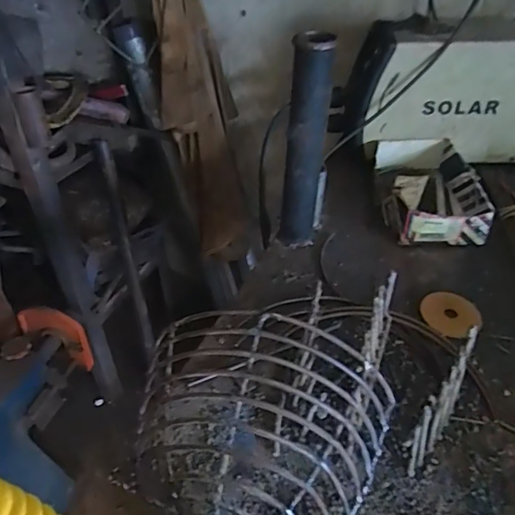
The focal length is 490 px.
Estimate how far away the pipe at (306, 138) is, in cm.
69.0
